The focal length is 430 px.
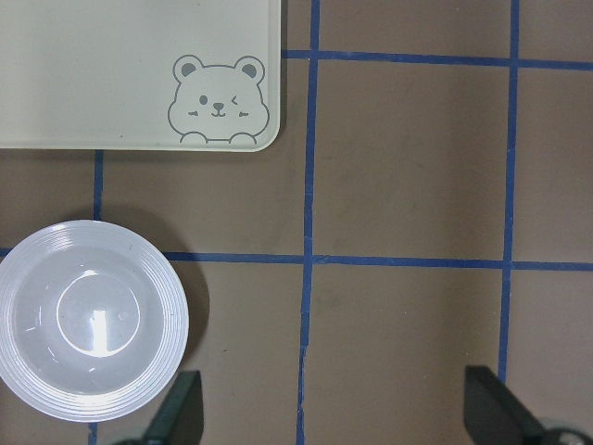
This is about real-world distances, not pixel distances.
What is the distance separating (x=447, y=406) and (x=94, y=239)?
454mm

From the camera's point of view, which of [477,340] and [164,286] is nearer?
[164,286]

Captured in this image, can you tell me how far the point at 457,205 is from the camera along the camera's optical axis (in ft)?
1.671

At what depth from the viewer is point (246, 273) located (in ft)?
1.651

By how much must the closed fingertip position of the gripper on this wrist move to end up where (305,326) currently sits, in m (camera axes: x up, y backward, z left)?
(-0.067, -0.347, 0.007)

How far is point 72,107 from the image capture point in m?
0.490

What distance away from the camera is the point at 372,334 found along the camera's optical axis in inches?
20.05

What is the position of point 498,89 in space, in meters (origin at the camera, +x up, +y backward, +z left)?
(0.155, -0.508, -0.234)

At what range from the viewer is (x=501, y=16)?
0.505 meters

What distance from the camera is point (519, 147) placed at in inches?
20.08

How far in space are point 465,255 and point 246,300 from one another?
26.5 centimetres

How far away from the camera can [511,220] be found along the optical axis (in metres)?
0.512

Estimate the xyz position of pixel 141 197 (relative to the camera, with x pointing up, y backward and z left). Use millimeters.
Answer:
(26, -497, 187)

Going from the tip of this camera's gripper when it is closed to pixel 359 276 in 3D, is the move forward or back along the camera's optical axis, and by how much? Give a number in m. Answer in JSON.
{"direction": "forward", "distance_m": 0.348}

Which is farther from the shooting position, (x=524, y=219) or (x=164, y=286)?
(x=524, y=219)

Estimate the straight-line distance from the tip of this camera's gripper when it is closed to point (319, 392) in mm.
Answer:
378

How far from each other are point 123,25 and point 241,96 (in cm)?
15.7

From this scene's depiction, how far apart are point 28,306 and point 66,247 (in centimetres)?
8.2

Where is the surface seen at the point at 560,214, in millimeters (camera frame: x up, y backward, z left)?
(6, -513, -310)

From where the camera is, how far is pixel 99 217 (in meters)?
0.496

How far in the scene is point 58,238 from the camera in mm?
468

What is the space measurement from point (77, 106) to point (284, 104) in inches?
9.38

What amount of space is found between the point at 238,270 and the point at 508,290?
0.323m

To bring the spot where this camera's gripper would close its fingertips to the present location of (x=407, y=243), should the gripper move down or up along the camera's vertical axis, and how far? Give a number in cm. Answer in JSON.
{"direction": "up", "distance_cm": 3.2}

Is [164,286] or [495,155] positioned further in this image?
[495,155]
